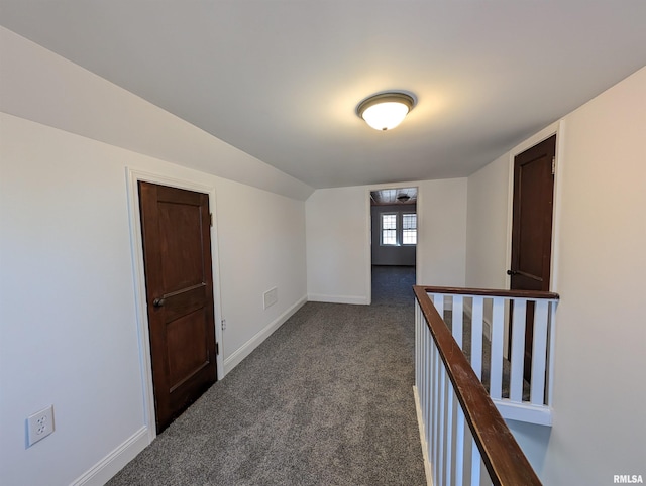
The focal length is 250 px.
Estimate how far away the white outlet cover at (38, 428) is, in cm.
121.4
